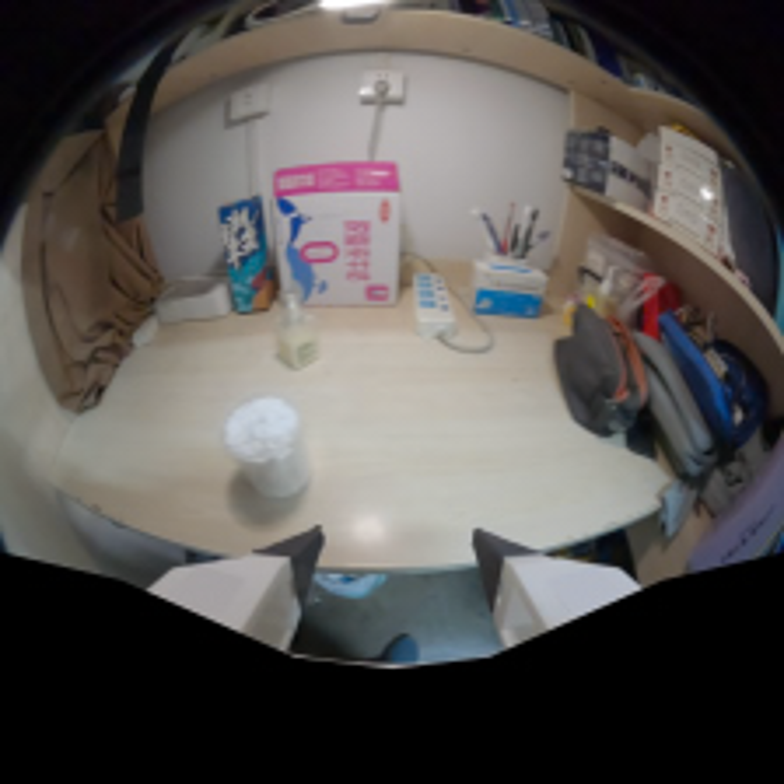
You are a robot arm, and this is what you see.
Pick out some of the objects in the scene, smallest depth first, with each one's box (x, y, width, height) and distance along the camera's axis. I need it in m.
1. gray pouch: [553, 304, 95, 134], 0.325 m
2. small glass bottle: [276, 290, 42, 78], 0.395 m
3. blue carton: [217, 196, 56, 116], 0.432 m
4. white box: [273, 161, 126, 143], 0.459 m
5. white power strip: [413, 273, 42, 67], 0.490 m
6. white box: [154, 276, 77, 50], 0.517 m
7. blue and white box: [472, 259, 78, 59], 0.528 m

